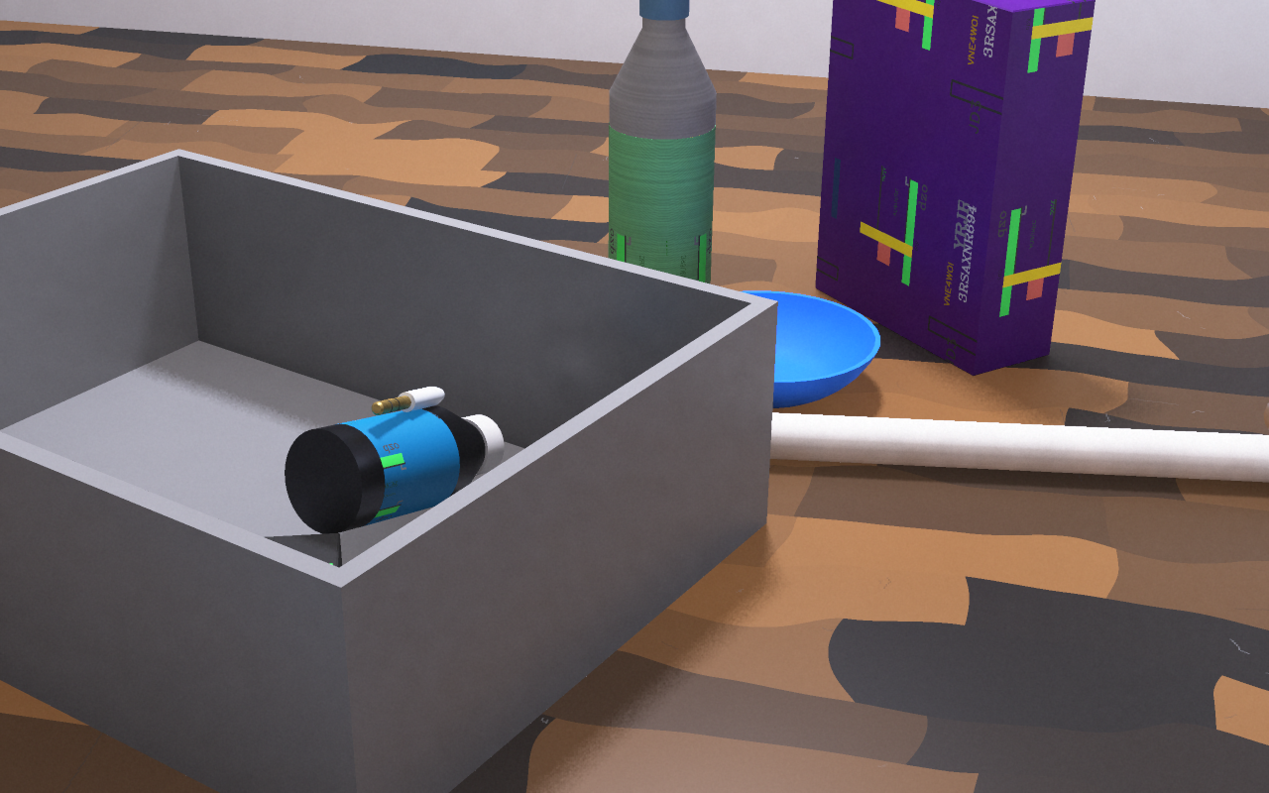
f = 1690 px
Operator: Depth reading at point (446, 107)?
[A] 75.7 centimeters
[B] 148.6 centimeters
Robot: B
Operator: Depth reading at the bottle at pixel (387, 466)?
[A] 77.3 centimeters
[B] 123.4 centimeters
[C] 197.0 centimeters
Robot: A
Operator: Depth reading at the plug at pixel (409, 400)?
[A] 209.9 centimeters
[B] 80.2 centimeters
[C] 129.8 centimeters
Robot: B
